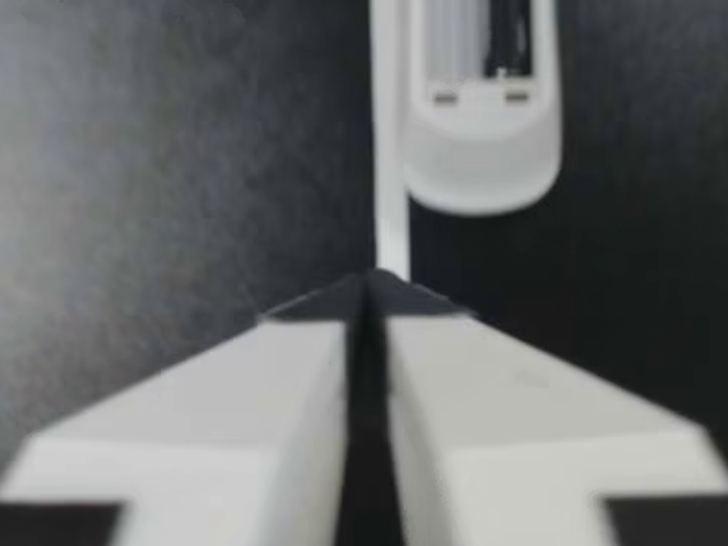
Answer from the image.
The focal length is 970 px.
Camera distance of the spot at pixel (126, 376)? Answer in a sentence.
It's roughly 0.291 m from the lens.

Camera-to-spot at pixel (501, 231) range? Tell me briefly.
0.292 m, roughly.

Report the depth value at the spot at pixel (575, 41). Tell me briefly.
Roughly 0.297 m.

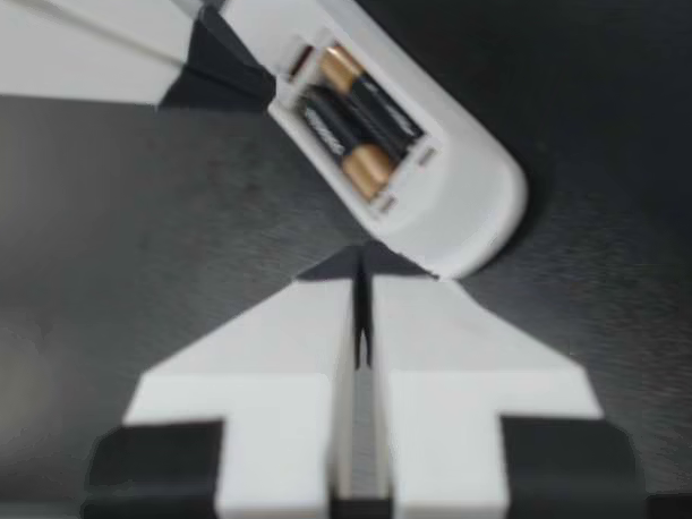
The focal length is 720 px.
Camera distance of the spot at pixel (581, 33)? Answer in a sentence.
It's roughly 0.215 m from the lens.

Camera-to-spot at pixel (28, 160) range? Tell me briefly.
0.395 m, roughly.

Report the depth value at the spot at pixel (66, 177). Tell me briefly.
Roughly 0.373 m.

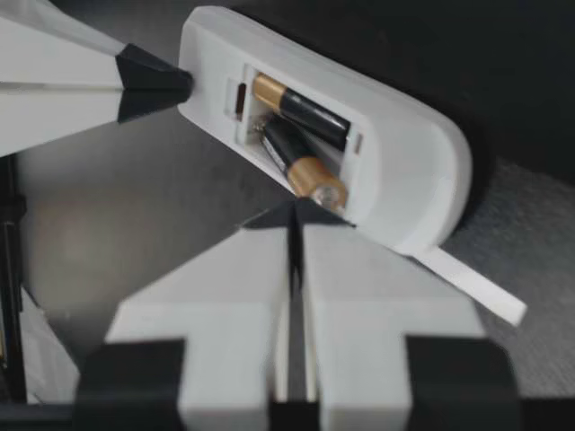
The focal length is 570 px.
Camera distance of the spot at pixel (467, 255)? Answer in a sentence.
It's roughly 0.183 m from the lens.

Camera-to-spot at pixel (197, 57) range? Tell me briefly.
0.229 m, roughly.

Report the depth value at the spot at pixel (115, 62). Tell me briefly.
Roughly 0.214 m.

